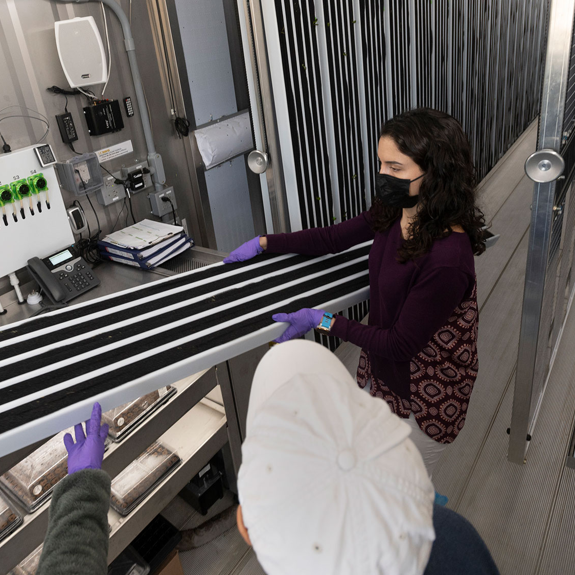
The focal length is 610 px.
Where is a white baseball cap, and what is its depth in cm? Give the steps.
Location: (330, 473)
Edges: (269, 352), (385, 573)
Size in the image = √((385 - 269)² + (573 - 352)²) = 250 px
True size ≈ 25.1 cm
Distance from the camera = focal length · true size / size in the image = 610 · 25.1 / 250 = 61.2 cm
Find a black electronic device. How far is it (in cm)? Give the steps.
Location: (62, 274)
Edges: (27, 267), (98, 281)
Size in the image = √((98 - 27)² + (281 - 267)²) = 72 px
True size ≈ 19.6 cm
Distance from the camera = focal length · true size / size in the image = 610 · 19.6 / 72 = 166.1 cm
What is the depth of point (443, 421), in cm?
122.9
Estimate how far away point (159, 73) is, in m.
1.965
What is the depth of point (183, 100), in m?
2.006
